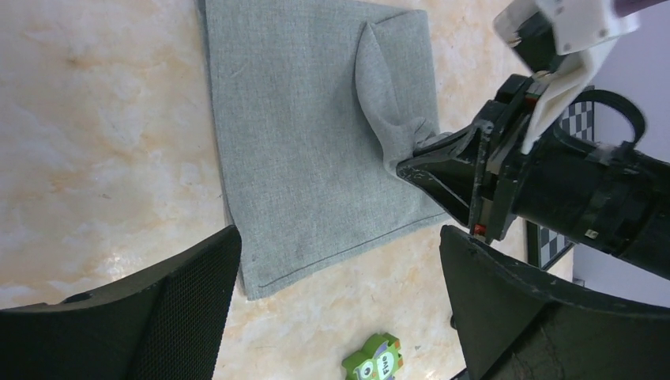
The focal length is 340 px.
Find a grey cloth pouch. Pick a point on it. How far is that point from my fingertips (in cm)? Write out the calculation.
Where the fingertips would meet: at (340, 234), depth ≈ 14.9 cm
Grey cloth pouch: at (324, 99), depth ≈ 31.8 cm
Ahead = object depth - fingertip depth = 31.8 - 14.9 = 16.9 cm
Right of the fingertips ≈ -1.5 cm
Down from the fingertips ≈ -10.3 cm
Straight-line distance = √(ahead² + right² + down²) = √(16.9² + (-1.5)² + (-10.3)²) = 19.8 cm
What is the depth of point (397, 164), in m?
0.29
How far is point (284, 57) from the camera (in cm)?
28.9
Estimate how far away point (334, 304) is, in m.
0.34
